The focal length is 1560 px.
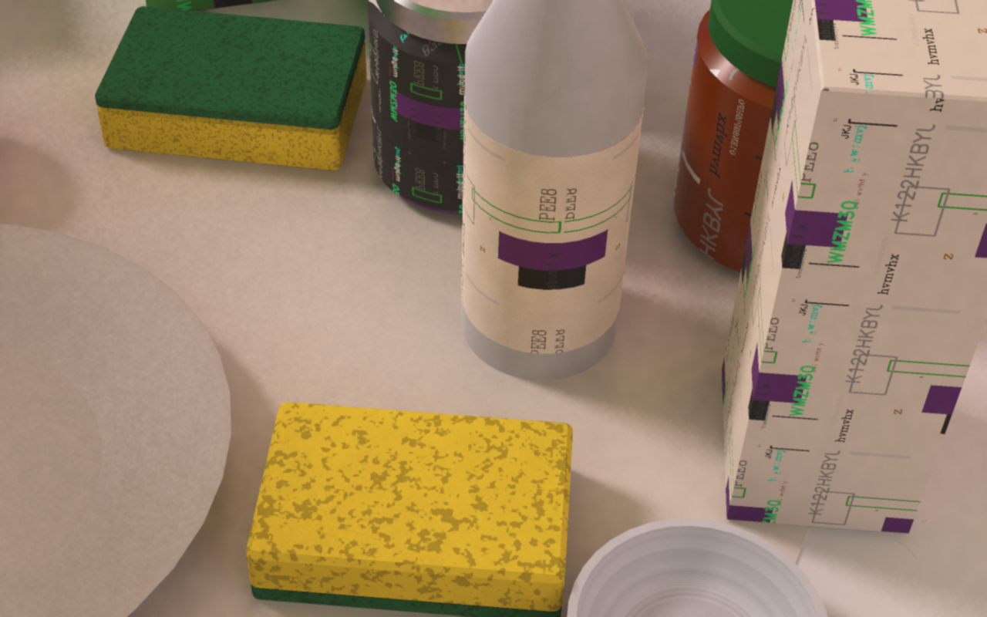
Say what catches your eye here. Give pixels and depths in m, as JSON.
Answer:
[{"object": "sponge", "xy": [412, 512], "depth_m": 0.516}]

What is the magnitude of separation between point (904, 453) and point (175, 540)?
24.2 centimetres

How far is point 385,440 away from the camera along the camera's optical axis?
21.13 inches

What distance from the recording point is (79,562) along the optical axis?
520 mm

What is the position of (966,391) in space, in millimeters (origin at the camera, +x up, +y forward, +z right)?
(-32, 595, 180)

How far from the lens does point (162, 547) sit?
51.1cm

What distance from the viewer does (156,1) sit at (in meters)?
0.74

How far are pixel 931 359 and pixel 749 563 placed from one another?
93 millimetres

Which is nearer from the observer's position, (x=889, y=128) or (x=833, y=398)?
(x=889, y=128)

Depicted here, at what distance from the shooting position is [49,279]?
0.60m

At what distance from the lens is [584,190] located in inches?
20.70

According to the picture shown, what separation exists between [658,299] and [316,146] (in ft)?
0.52

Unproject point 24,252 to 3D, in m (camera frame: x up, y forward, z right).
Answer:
(0.022, 0.607, -0.182)

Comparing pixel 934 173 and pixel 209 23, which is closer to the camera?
pixel 934 173

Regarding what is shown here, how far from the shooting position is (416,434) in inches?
21.22

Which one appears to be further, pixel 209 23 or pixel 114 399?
pixel 209 23

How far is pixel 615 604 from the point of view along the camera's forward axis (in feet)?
1.69

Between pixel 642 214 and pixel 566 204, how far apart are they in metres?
0.14
